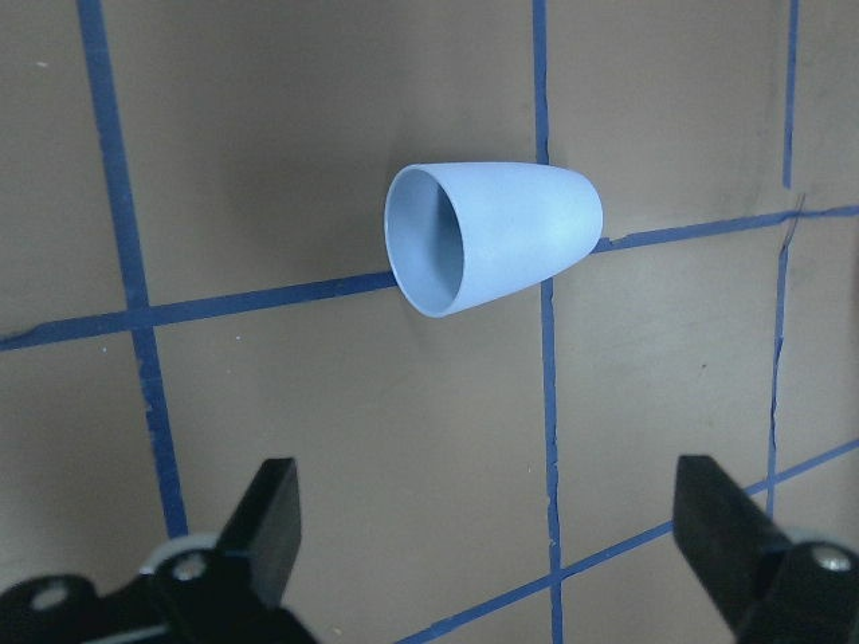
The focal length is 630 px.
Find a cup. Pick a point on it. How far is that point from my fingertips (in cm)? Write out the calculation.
Where the fingertips would meet: at (485, 472), depth: about 15.9 cm
Cup: at (478, 234), depth: about 29.5 cm
Ahead = object depth - fingertip depth = 29.5 - 15.9 = 13.6 cm
Right of the fingertips: about 0.6 cm
Down from the fingertips: about -7.9 cm
Distance = sqrt(ahead^2 + right^2 + down^2) = sqrt(13.6^2 + 0.6^2 + (-7.9)^2) = 15.7 cm
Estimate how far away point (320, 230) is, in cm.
33.9
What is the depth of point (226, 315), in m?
0.32
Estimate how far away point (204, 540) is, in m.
0.34
